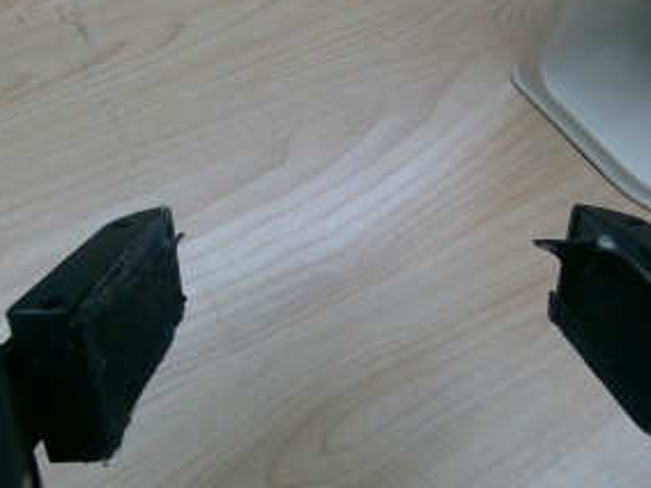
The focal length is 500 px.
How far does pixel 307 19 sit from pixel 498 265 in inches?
6.79

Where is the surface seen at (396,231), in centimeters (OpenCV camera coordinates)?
(3.1, -0.5, 21.9)

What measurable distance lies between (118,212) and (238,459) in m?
0.114

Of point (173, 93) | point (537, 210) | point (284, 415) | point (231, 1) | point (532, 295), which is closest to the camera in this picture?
point (284, 415)

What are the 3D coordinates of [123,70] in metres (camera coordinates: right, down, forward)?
(-0.102, -0.088, 0.255)

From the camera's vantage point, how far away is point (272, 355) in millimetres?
190

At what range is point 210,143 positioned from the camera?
23.6 cm

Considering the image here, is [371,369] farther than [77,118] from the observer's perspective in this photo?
No

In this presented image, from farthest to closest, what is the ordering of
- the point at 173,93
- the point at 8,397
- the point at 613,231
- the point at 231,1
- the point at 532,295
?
the point at 231,1 → the point at 173,93 → the point at 532,295 → the point at 613,231 → the point at 8,397

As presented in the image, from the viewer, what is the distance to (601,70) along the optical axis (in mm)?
254

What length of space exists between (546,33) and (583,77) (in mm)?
33

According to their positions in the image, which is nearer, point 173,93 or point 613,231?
point 613,231

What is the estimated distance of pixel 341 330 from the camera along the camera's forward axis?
0.196 m

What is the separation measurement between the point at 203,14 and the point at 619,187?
0.234 m

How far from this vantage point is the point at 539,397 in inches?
7.38

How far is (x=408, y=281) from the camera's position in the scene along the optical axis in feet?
0.681

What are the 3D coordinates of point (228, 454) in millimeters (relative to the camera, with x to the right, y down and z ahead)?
(-33, 73, 173)

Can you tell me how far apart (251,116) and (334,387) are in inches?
5.35

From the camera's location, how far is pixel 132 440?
174 millimetres

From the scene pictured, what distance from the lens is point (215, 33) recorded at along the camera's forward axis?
0.271 m

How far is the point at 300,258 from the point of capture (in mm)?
210

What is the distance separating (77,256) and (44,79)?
0.680 ft

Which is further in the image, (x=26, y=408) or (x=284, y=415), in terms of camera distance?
(x=284, y=415)
